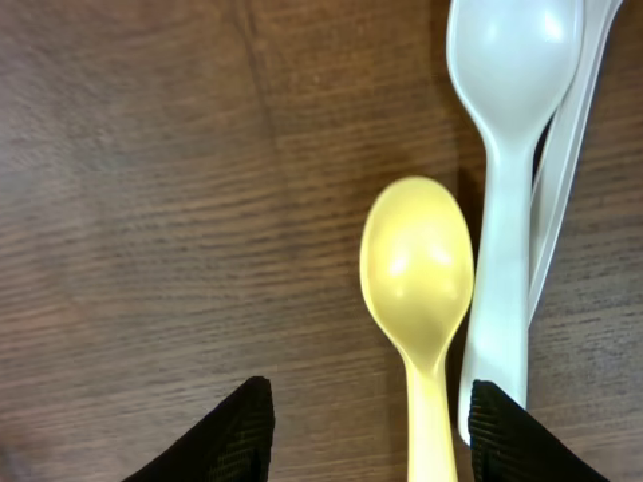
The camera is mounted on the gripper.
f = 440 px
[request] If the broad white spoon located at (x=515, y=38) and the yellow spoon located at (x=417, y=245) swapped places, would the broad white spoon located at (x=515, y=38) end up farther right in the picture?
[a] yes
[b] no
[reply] [b]
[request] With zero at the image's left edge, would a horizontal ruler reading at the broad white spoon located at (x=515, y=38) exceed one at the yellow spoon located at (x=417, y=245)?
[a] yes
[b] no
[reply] [a]
